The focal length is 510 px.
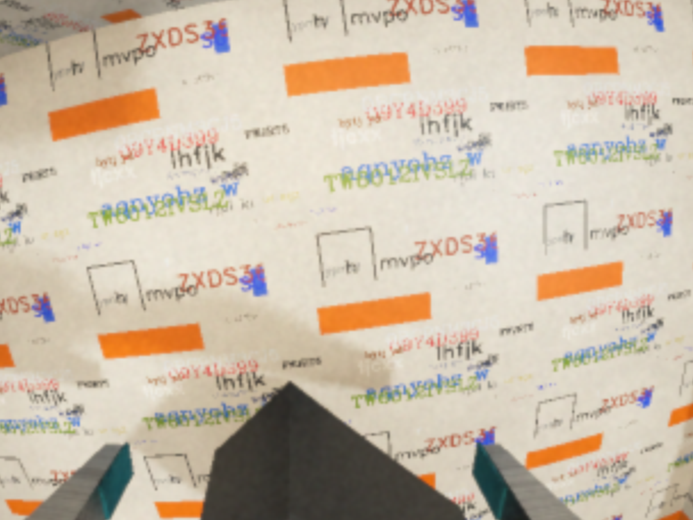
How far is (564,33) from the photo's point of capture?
4.47 inches

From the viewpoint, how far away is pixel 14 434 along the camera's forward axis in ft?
0.423

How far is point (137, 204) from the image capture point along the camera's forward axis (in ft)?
0.378

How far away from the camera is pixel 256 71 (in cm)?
11.0

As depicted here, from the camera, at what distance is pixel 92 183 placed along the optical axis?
0.112m

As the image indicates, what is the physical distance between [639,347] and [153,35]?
6.40 inches

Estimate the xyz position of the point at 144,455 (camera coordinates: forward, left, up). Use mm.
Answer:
(134, 59, -58)

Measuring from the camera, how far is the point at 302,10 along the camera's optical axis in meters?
0.107

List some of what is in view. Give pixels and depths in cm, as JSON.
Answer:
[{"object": "tray", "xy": [324, 224], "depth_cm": 12.1}]

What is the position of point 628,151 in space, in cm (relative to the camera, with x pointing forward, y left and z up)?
(12.4, -7.8, 2.9)

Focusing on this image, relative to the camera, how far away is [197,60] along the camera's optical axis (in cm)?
10.8

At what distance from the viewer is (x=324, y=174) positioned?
11.8cm

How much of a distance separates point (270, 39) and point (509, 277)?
84 mm
